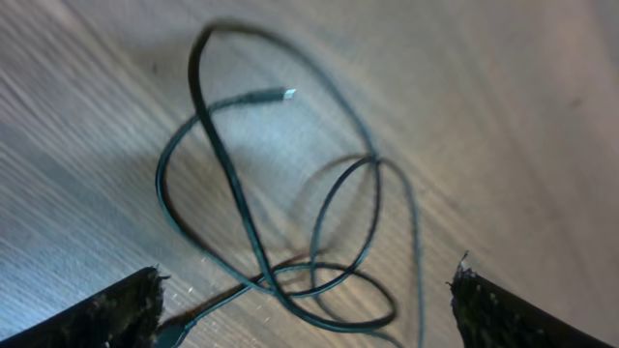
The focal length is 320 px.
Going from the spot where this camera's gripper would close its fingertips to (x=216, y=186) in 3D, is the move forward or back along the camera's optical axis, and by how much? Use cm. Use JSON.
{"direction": "forward", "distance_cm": 12.0}

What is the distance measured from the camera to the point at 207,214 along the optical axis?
21.6 centimetres

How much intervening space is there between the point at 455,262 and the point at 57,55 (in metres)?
0.348

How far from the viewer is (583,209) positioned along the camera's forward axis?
366 mm

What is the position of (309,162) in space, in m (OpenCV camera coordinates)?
(-0.001, -0.009, 0.236)

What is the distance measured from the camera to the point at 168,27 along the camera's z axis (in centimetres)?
19.1

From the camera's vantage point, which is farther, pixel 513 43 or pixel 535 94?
pixel 535 94

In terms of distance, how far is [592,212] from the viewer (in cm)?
37.3

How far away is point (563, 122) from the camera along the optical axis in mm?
329

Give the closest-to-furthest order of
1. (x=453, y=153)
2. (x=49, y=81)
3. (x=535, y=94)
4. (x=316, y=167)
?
1. (x=49, y=81)
2. (x=316, y=167)
3. (x=453, y=153)
4. (x=535, y=94)

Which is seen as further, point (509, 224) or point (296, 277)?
point (509, 224)

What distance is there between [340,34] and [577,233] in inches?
14.56

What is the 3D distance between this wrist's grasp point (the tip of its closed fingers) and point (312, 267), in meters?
0.162

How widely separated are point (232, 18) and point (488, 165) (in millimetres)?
261

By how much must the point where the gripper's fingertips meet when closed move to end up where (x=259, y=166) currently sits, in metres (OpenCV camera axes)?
(-0.035, -0.039, 0.129)

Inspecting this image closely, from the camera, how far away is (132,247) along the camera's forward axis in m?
0.203

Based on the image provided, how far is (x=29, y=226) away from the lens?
0.182 metres

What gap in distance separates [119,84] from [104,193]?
0.221 ft

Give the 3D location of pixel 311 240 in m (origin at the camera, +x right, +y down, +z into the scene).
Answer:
(0.001, 0.052, 0.248)

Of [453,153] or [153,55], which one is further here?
[453,153]

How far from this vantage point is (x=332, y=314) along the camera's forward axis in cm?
26.6

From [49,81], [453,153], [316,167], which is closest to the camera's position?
[49,81]

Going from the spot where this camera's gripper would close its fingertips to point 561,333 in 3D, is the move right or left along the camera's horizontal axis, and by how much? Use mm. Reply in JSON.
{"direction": "right", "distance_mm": 49}

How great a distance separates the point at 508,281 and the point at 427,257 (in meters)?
0.122

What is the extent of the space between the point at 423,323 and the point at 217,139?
0.258 meters

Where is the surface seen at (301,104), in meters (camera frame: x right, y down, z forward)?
(-0.007, -0.050, 0.227)

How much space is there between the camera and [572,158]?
34.3cm
